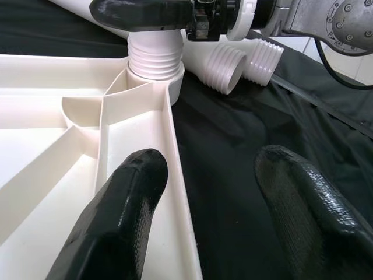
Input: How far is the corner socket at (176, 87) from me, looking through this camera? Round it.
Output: about 25 centimetres
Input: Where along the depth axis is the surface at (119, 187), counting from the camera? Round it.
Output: about 7 centimetres
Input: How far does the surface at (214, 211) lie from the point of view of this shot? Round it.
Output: about 19 centimetres
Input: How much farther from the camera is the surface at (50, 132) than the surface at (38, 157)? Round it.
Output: about 4 centimetres
